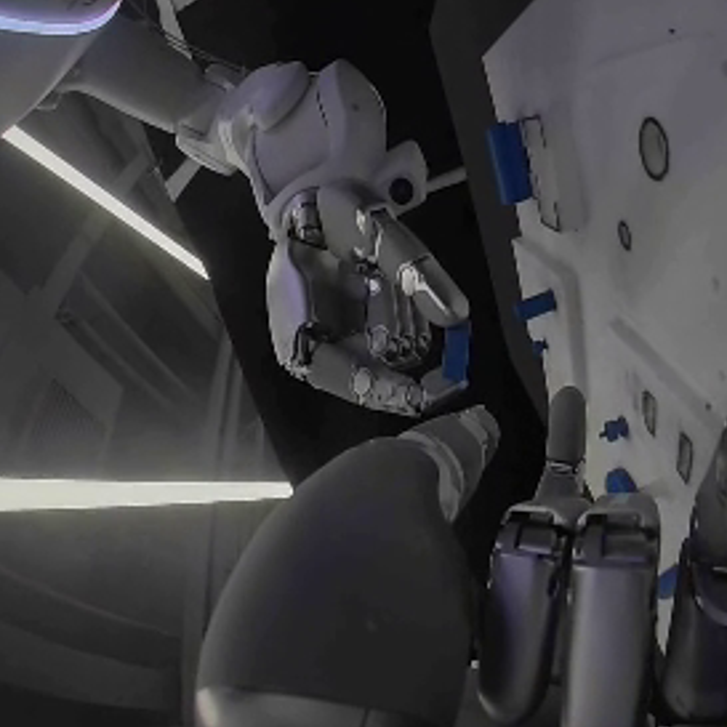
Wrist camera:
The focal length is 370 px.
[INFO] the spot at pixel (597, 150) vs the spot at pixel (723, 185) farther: the spot at pixel (597, 150)
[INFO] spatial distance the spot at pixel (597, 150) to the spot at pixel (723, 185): 8.5 centimeters
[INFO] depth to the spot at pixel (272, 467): 265.2 centimeters
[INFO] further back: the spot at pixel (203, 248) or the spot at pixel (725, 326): the spot at pixel (203, 248)
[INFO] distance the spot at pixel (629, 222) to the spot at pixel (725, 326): 6.7 centimeters
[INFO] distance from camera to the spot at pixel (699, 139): 7.6 centimeters
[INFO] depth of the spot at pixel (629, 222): 13.5 centimeters
